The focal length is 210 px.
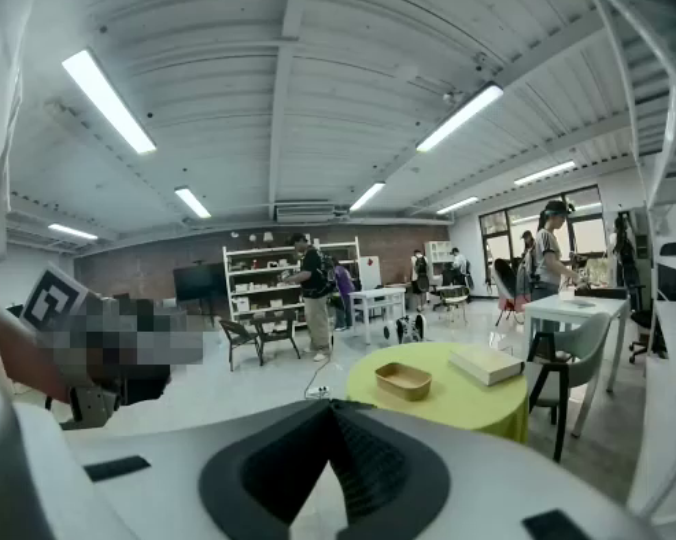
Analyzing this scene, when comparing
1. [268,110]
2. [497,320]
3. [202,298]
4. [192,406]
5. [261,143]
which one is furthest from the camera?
[202,298]

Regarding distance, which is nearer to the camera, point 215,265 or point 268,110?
point 268,110

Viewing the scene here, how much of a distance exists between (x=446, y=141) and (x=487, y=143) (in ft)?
2.36

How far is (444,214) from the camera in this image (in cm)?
553.2

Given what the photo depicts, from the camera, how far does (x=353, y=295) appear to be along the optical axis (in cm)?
350.0

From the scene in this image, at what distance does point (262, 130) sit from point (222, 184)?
1.49 metres

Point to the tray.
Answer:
(403, 383)

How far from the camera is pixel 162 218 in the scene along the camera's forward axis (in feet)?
12.29

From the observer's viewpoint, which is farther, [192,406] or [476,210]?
[476,210]

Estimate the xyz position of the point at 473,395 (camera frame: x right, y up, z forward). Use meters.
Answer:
(0.385, -0.339, 0.456)

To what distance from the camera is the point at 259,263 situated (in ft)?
14.93

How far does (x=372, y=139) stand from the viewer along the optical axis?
2.66 m

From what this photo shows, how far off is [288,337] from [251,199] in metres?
2.96

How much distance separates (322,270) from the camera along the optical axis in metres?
2.66

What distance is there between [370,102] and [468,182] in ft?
10.17

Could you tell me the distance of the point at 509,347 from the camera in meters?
2.09

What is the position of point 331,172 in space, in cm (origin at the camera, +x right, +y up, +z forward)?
(-10.8, 172.1, 348.3)

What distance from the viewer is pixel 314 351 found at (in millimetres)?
2974
